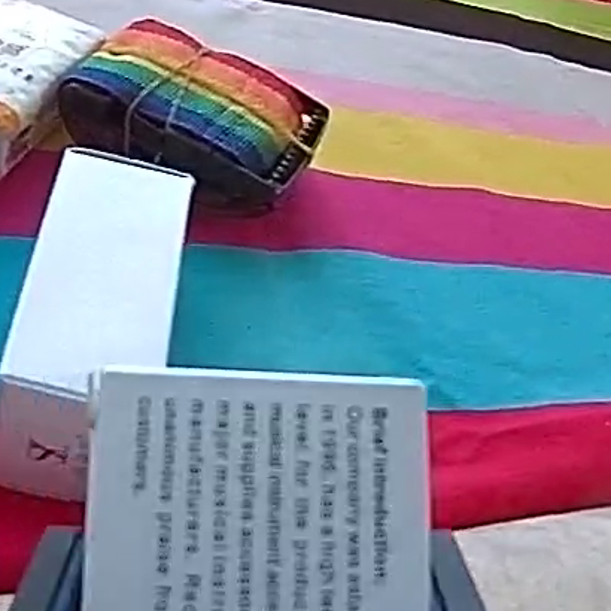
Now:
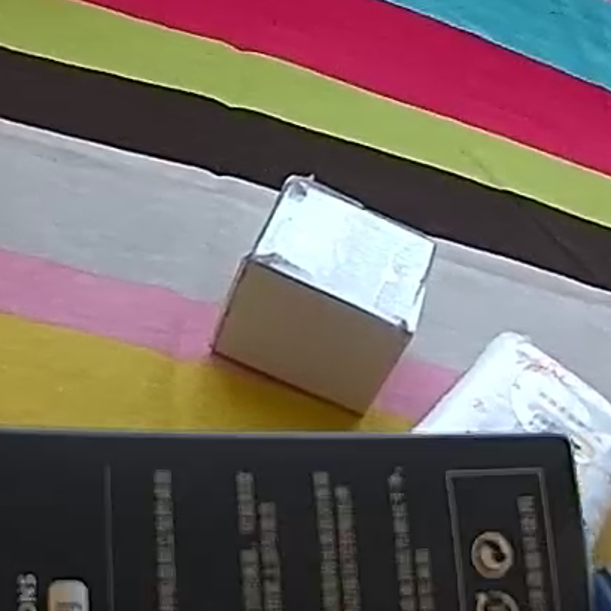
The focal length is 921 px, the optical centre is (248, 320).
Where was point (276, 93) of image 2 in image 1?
out of view
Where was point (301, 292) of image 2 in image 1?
out of view
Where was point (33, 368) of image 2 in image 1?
out of view
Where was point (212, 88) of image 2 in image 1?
out of view
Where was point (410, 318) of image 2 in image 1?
out of view
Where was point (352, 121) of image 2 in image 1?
out of view
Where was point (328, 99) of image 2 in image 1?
out of view
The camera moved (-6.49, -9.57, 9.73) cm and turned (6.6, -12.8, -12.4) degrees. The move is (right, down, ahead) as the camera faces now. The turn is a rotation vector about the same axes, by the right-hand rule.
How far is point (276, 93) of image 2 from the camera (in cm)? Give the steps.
Match in image 1: out of view, so can't triangulate
Depth by eye: about 34.1 cm
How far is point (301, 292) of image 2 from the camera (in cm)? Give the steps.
Match in image 1: out of view, so can't triangulate
Depth by eye: about 21.9 cm
